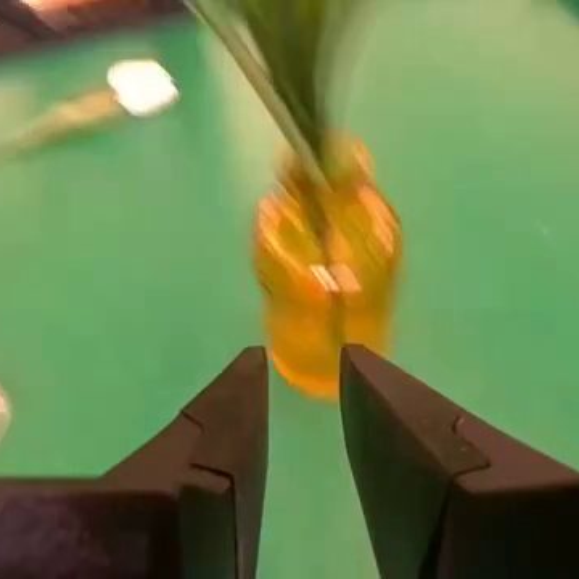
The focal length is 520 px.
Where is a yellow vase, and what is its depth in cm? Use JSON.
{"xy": [328, 267], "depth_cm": 19.7}
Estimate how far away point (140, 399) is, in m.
0.28
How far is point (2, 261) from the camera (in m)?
0.35
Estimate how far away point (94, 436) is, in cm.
26.9
